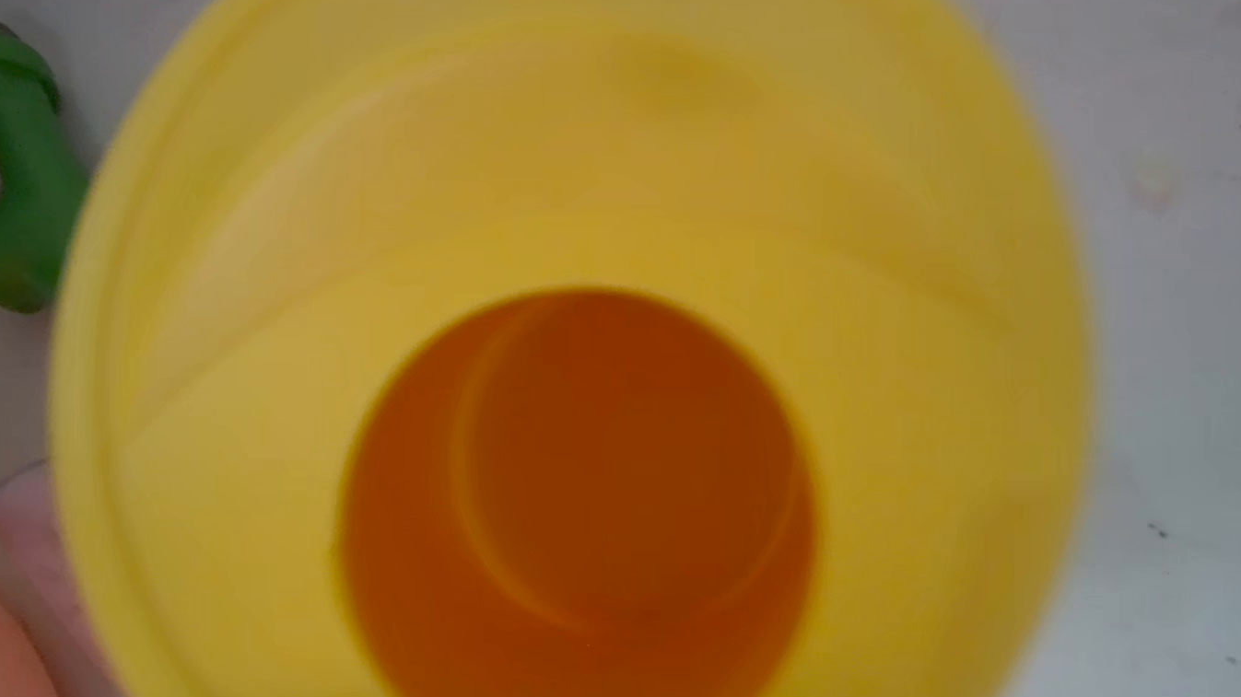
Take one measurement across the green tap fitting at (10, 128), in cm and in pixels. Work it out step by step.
Actual size ≈ 8.6 cm
Edges: (5, 27), (20, 312)
Size in the image = √((20 - 5)² + (312 - 27)²) = 285 px
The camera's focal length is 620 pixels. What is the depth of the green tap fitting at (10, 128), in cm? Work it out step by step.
Depth = focal length · actual size / size in the image = 620 · 8.6 / 285 = 18.7 cm
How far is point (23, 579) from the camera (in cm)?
18.7
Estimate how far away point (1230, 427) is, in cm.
16.1
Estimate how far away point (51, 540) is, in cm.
18.8
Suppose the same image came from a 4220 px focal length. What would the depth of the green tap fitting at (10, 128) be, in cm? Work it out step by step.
Depth = focal length · actual size / size in the image = 4220 · 8.6 / 285 = 127.3 cm
